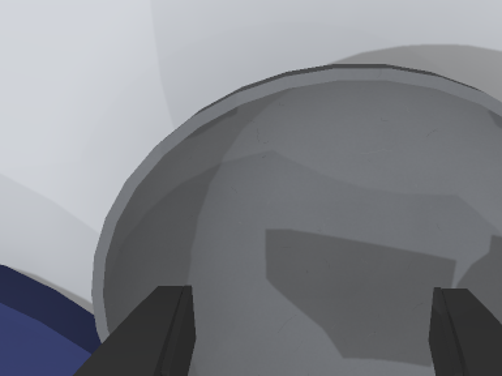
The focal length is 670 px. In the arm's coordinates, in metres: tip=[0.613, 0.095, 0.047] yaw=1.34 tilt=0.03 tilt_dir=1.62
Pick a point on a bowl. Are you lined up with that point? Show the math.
Bowl: pixel (350, 261)
Going straight down, the gripper lands at: (309, 229)
Offset right in the image ≈ 0.013 m
Offset up in the image ≈ -0.012 m
Image right, in the arm's axes = (cos(yaw), sin(yaw)) = (cos(1.34), sin(1.34)) = (0.229, 0.973)
Image up, in the arm's axes = (-sin(yaw), cos(yaw)) = (-0.973, 0.229)
Move = offset right × image right + offset up × image up = 0.013 × (0.229, 0.973) + (-0.012) × (-0.973, 0.229) = (0.015, 0.010) m
Goal = tip + move = (0.613, 0.095) + (0.015, 0.010) = (0.628, 0.105) m
Distance to move = √(0.015² + 0.010²) = 0.018 m
Lined up (within 0.02 m)? 0.018 < 0.02, so yes
